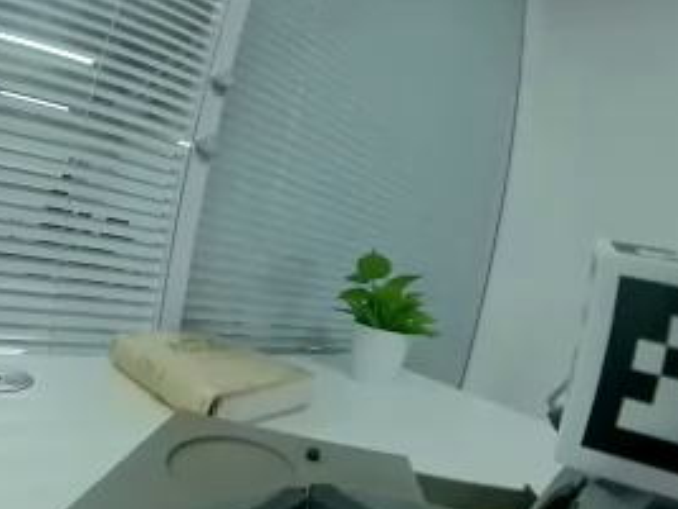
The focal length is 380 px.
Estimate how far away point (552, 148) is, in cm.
116.6
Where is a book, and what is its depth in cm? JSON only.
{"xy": [201, 376], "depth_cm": 37.8}
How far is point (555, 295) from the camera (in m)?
1.15
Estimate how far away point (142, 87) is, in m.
0.46
